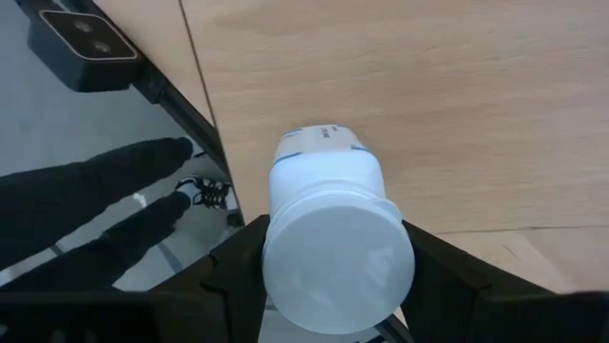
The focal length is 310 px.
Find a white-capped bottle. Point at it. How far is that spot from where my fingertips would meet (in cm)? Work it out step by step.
Where the fingertips would meet: pixel (332, 226), depth ≈ 10.9 cm
White-capped bottle: pixel (332, 229), depth ≈ 7.7 cm
Forward = object depth - fingertip depth = 7.7 - 10.9 = -3.2 cm
Right of the fingertips ≈ -0.3 cm
Down from the fingertips ≈ -0.5 cm
Straight-line distance = √(forward² + right² + down²) = √((-3.2)² + (-0.3)² + (-0.5)²) = 3.3 cm
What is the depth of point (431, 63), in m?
0.130
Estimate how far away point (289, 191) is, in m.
0.094
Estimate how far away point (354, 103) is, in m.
0.146
